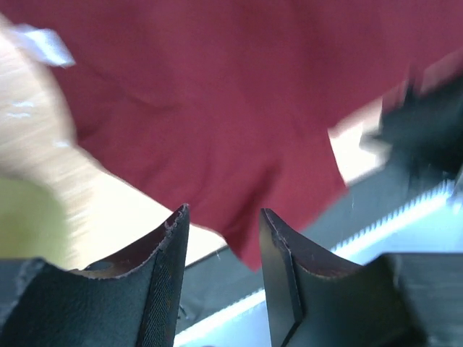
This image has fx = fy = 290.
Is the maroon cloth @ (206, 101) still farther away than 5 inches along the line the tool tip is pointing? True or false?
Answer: true
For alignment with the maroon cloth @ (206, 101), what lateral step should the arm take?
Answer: About 0.9 inches left.
